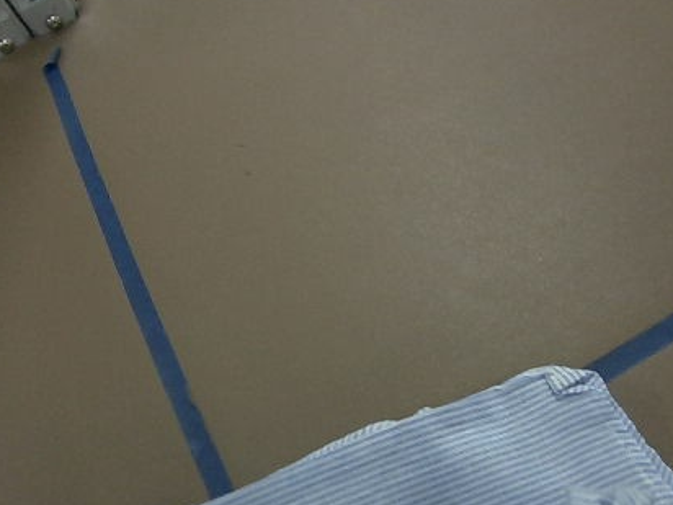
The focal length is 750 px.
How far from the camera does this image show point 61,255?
39.8 cm

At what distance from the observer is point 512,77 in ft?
1.266

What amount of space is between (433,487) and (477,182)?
5.89 inches

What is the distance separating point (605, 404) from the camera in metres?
0.271

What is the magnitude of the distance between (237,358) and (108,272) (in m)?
0.092

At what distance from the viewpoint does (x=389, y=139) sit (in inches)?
15.12

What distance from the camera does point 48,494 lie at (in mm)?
321

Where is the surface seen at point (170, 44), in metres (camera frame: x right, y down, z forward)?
(-0.099, -0.125, 0.473)

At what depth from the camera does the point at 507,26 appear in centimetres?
40.7

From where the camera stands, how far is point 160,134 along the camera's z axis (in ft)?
1.410

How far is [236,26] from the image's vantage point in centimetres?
46.7

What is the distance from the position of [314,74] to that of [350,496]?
0.790ft

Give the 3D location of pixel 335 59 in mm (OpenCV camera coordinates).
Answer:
(0, -107, 428)

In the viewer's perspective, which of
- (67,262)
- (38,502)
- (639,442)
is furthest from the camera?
(67,262)

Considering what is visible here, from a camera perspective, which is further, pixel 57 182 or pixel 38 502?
pixel 57 182

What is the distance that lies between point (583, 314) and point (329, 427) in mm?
113

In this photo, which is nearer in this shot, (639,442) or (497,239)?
(639,442)

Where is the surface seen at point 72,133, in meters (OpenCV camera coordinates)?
(-0.150, -0.068, 0.449)

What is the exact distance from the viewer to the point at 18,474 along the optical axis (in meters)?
0.331

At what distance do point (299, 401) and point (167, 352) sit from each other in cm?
7.2

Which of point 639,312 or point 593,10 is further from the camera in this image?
point 593,10

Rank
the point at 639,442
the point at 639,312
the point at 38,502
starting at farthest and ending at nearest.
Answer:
the point at 38,502 → the point at 639,312 → the point at 639,442

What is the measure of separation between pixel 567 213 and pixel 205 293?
171 mm
